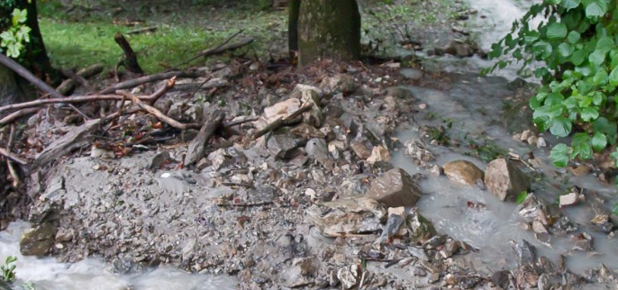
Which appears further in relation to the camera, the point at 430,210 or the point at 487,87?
the point at 487,87

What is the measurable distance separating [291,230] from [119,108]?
83.1 inches

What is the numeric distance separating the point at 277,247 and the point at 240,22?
18.1 feet

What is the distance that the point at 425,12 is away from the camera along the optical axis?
392 inches

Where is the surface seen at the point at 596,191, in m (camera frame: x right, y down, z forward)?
(2.09, 0.33, 4.88)

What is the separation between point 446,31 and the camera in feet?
29.6

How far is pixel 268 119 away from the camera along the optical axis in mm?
5555

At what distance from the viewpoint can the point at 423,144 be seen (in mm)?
5317

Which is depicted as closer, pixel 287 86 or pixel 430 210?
pixel 430 210

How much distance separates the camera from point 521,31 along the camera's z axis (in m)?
4.96

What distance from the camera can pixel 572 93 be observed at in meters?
3.88

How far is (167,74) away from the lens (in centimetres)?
653

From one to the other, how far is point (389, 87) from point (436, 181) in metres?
1.41

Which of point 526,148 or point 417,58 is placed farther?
point 417,58

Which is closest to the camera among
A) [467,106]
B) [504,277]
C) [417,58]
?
[504,277]

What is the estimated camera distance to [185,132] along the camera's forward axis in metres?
5.72

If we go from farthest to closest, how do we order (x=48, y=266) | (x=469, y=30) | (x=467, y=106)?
(x=469, y=30), (x=467, y=106), (x=48, y=266)

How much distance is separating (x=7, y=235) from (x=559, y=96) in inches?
163

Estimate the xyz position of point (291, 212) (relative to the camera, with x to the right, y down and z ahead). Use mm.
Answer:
(-120, 475, 4919)

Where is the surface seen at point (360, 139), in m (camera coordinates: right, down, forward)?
(0.40, -0.04, 5.37)

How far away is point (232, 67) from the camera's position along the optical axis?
6631mm

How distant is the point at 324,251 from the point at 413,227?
609 millimetres

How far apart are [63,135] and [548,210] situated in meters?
3.98
